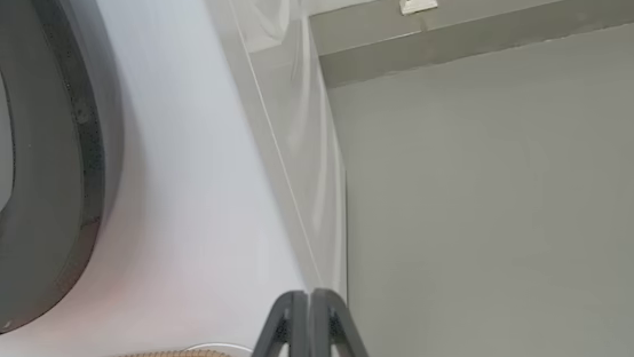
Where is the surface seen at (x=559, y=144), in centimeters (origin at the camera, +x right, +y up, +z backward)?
(34.8, 4.7, -82.5)

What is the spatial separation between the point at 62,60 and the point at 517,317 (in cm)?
51.1

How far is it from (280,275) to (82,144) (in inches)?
7.62

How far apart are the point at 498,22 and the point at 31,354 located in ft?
3.124

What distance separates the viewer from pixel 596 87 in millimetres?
917

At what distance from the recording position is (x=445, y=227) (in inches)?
29.23

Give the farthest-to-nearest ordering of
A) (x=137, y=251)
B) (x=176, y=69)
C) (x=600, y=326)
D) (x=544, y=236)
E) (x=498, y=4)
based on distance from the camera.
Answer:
(x=498, y=4) → (x=544, y=236) → (x=600, y=326) → (x=137, y=251) → (x=176, y=69)

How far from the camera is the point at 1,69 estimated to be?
314 millimetres

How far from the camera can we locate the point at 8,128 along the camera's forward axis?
340 mm

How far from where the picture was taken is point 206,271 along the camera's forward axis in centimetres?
45.4

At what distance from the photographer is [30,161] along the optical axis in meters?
0.350

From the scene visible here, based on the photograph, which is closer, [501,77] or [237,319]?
[237,319]

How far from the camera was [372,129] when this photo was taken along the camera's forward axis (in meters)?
0.991

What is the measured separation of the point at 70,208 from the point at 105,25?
12.2 cm

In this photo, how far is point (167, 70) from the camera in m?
0.354

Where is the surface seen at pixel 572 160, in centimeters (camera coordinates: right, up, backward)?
(35.2, 2.3, -78.9)

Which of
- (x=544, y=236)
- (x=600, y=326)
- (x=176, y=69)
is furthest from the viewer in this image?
(x=544, y=236)

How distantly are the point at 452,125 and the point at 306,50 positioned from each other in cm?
36.3

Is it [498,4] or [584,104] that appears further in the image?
[498,4]

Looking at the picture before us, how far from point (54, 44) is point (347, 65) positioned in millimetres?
864

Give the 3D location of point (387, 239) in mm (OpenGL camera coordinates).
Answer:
(93, -84, -751)

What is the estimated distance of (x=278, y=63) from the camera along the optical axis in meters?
0.494

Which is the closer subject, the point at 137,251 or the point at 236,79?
the point at 236,79
